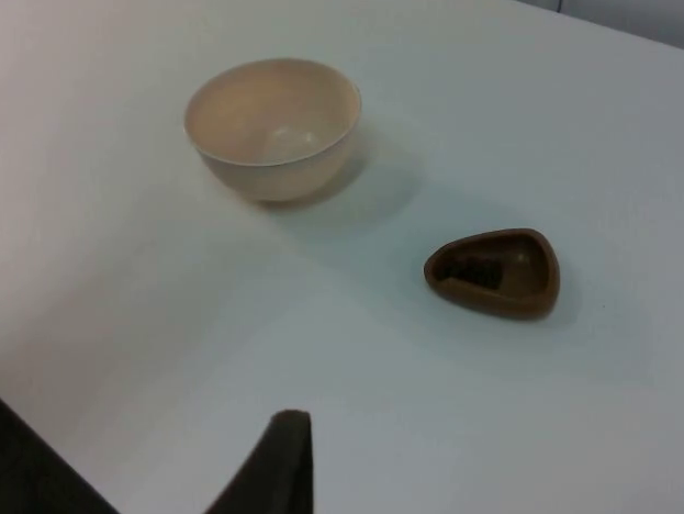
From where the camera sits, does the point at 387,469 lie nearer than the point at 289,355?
Yes
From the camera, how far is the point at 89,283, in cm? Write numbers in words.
Fifty-three centimetres
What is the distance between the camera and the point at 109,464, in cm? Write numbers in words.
Forty-two centimetres
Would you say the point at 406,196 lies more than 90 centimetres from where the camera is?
No
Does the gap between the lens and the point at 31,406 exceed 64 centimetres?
No
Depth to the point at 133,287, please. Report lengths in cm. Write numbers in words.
Fifty-two centimetres
